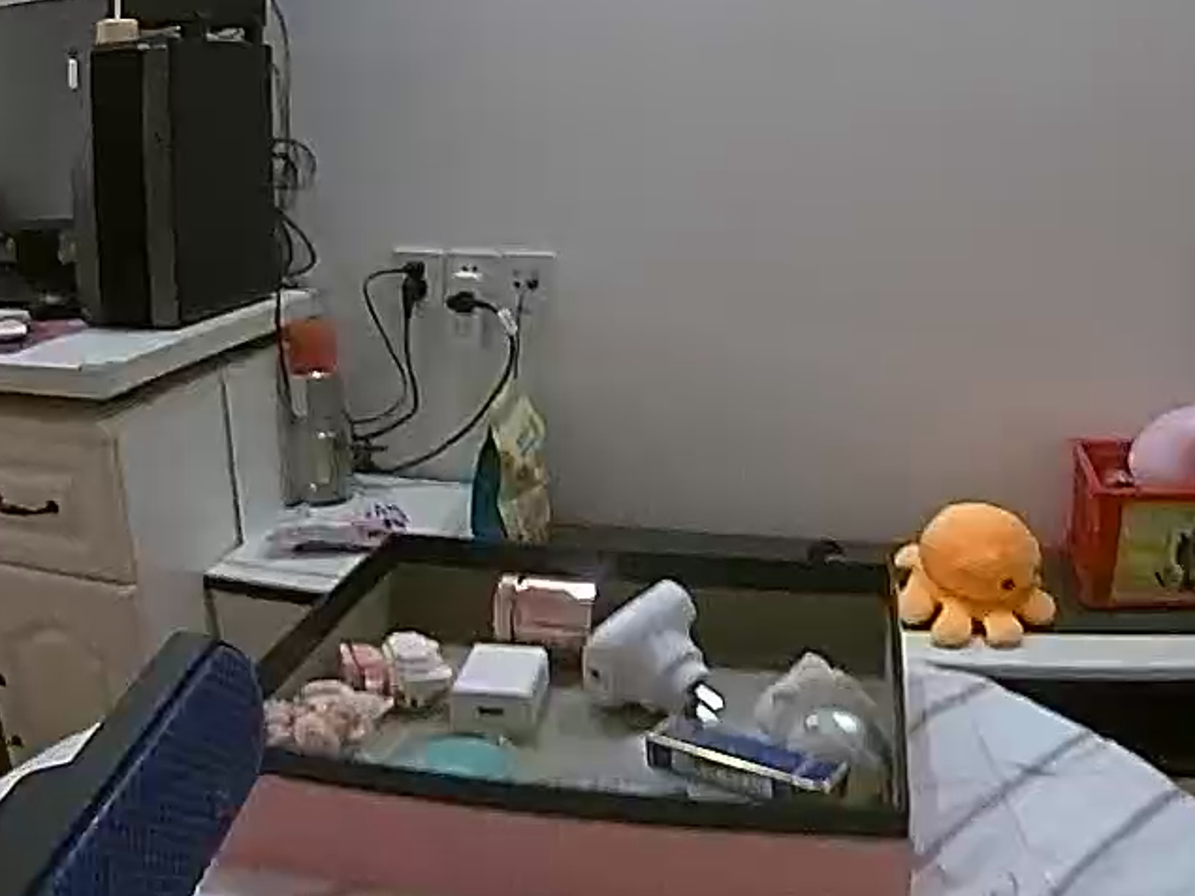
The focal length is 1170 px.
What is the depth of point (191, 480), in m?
1.316
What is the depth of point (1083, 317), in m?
1.527
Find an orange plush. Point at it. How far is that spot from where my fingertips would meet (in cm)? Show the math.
Where the fingertips would meet: pixel (745, 641), depth ≈ 12.9 cm
Orange plush: pixel (973, 571), depth ≈ 129.5 cm
Forward = object depth - fingertip depth = 129.5 - 12.9 = 116.6 cm
Right of the fingertips ≈ 27.2 cm
Down from the fingertips ≈ 25.0 cm
Straight-line distance = √(forward² + right² + down²) = √(116.6² + 27.2² + 25.0²) = 122.3 cm
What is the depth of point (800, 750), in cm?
44.8
